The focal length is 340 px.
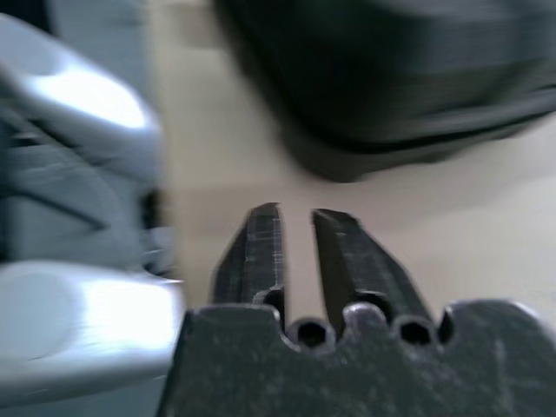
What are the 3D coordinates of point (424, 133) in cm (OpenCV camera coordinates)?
(6.0, -2.9, 13.6)

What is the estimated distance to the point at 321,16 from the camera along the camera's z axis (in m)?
0.116

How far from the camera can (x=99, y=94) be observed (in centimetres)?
35.6

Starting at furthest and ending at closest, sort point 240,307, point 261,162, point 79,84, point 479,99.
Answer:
point 79,84 → point 261,162 → point 479,99 → point 240,307

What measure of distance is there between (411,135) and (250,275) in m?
0.098

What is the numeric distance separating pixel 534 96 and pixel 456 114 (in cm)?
4.0

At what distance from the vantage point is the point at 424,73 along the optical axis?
110 millimetres

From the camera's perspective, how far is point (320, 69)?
0.124 metres

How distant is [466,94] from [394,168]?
5.0 cm

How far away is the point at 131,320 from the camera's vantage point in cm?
26.2

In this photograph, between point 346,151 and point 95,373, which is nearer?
point 346,151

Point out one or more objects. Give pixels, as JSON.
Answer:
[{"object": "case", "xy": [391, 78]}]

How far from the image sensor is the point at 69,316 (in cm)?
23.8

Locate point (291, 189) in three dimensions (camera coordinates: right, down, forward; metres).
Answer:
(0.008, -0.008, 0.157)

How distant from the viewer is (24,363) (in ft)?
0.716

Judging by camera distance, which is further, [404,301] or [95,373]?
[95,373]

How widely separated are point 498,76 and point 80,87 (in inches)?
14.14

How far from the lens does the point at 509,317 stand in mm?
53
